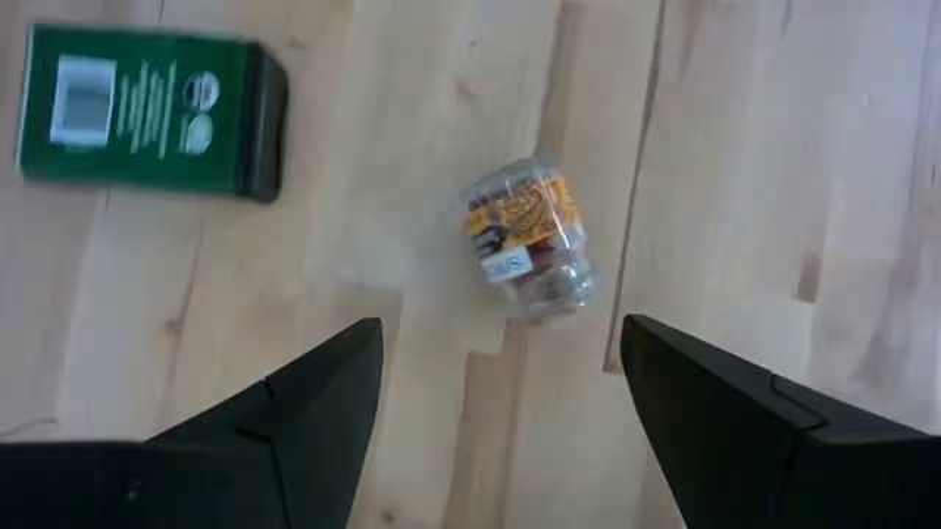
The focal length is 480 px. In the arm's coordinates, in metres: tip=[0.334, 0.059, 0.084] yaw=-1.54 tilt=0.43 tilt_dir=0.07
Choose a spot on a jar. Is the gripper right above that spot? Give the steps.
Jar: at (524, 221)
Going straight down, the gripper lands at: (497, 321)
Offset right in the image ≈ 0.007 m
Offset up in the image ≈ 0.036 m
Image right, in the arm's axes = (cos(yaw), sin(yaw)) = (cos(-1.54), sin(-1.54)) = (0.031, -1.000)
Image up, in the arm's axes = (-sin(yaw), cos(yaw)) = (1.000, 0.031)
Move = offset right · image right + offset up · image up = 0.007 · (0.031, -1.000) + 0.036 · (1.000, 0.031) = (0.036, -0.006) m
New position = tip + move = (0.334, 0.059) + (0.036, -0.006) = (0.370, 0.053) m
Distance to move = √(0.036² + (-0.006)²) = 0.036 m
Lined up (within 0.02 m)? 0.036 ≥ 0.02, so no
